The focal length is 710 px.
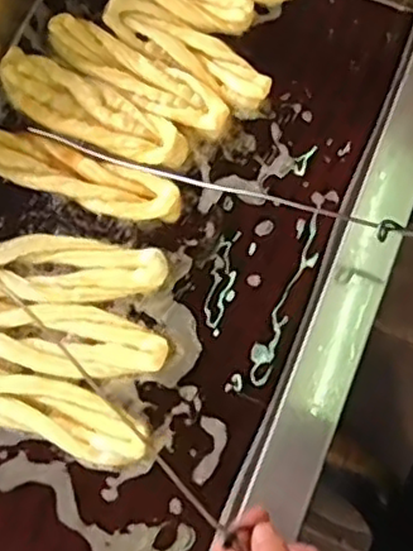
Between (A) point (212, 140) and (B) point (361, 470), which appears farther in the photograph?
(B) point (361, 470)

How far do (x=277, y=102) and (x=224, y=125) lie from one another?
0.08 m

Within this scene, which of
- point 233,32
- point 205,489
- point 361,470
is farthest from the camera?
point 361,470

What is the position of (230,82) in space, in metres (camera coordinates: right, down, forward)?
(0.029, -0.229, 0.820)

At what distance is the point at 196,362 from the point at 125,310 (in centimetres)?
9.3

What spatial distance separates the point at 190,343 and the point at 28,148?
0.950 feet

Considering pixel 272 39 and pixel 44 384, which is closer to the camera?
pixel 44 384

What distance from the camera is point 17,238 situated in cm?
79.0

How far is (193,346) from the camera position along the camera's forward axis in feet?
2.56

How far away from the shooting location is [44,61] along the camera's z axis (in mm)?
823

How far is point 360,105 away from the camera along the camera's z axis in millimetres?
847

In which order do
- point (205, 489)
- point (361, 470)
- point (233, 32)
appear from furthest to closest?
point (361, 470), point (233, 32), point (205, 489)

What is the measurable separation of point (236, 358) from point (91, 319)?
0.16 metres

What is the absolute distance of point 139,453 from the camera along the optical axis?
0.76 m

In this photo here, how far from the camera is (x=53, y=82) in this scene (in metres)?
0.82

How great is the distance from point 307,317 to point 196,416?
0.16m

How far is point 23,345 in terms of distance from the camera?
30.60 inches

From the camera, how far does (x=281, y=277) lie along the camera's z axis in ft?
2.63

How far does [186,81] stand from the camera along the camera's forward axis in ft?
2.68

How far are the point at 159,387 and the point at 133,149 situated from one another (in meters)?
0.26

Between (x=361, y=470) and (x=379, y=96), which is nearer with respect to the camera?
(x=379, y=96)

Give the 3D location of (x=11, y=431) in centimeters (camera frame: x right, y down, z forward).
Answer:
(-20.0, 15.6, 76.7)

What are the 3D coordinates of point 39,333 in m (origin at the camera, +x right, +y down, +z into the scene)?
(-0.178, 0.059, 0.779)
